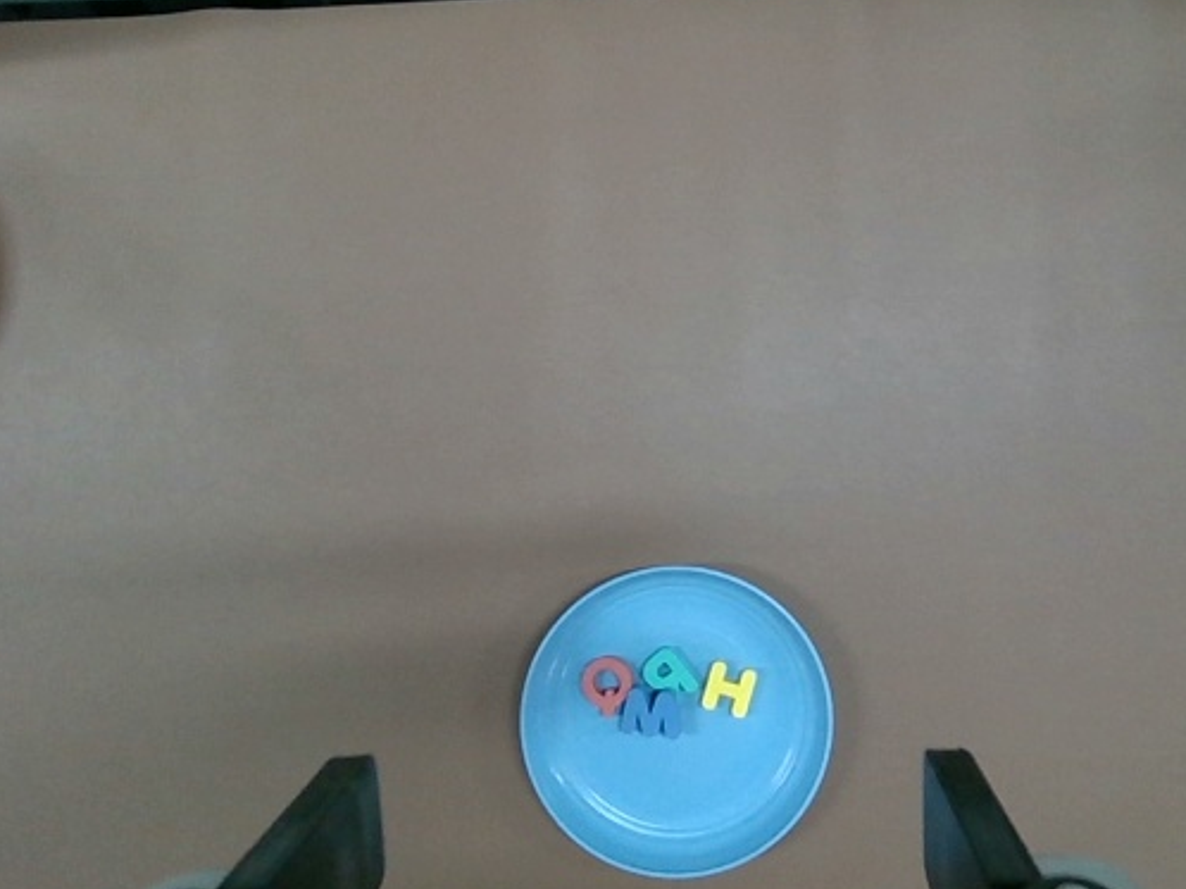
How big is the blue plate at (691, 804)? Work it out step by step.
Actual size: about 19.6 cm
Edges: (522, 722), (832, 722)
Apparent size = 832 - 522 = 310 px
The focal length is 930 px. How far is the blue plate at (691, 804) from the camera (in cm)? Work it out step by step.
Depth = focal length * actual size / apparent size = 930 * 19.6 / 310 = 58.8 cm
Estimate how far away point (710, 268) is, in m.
0.610
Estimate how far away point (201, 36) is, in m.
0.611
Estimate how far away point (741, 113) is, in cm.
61.3
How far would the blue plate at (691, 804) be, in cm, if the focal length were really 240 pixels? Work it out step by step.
Depth = focal length * actual size / apparent size = 240 * 19.6 / 310 = 15.2 cm
